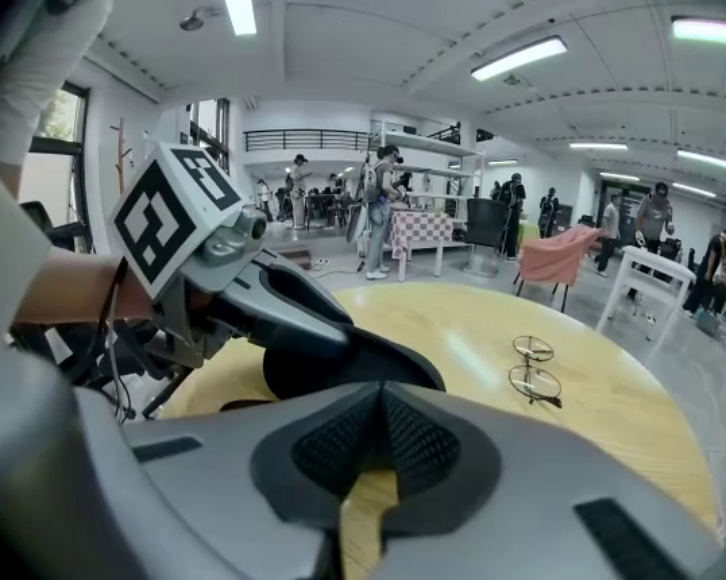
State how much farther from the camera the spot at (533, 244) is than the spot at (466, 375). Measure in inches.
52.3 in

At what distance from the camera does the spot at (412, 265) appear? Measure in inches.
110.8 in

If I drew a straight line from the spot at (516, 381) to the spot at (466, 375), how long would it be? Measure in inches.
2.2 in

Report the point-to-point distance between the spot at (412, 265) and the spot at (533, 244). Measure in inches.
62.3 in

